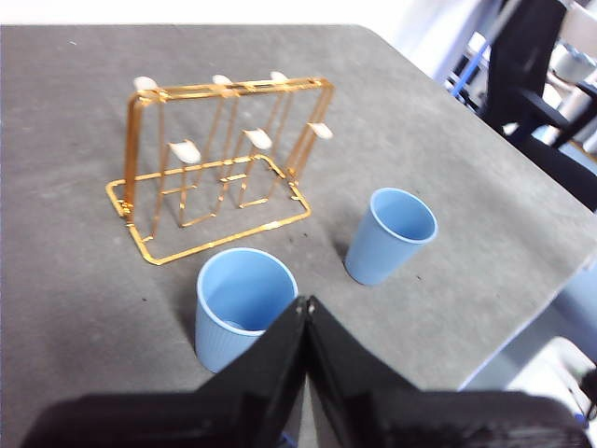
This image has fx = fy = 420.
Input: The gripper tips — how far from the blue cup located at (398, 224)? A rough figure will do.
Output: 39 cm.
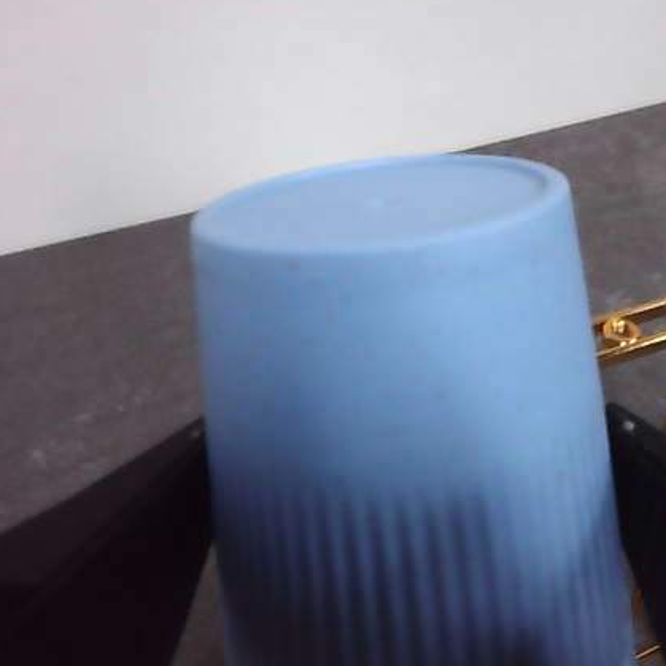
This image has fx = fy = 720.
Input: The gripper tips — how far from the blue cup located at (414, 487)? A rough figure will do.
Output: 4 cm.
